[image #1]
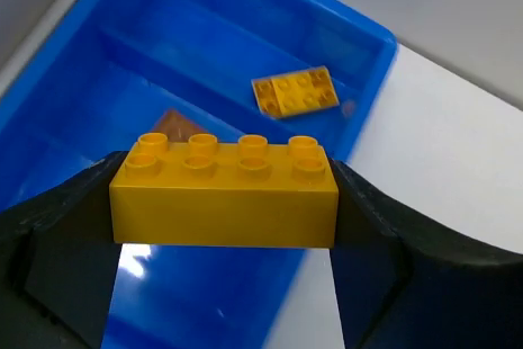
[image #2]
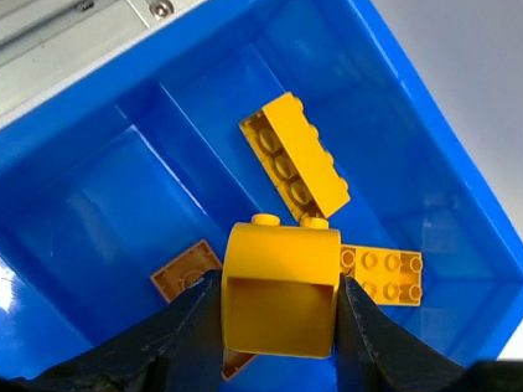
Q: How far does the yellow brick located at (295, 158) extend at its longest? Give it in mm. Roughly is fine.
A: 64 mm.
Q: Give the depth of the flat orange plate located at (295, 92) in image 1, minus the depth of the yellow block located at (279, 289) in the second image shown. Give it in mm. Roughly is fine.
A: 213 mm.
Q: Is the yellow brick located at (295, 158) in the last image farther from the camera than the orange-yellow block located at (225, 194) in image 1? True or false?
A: True.
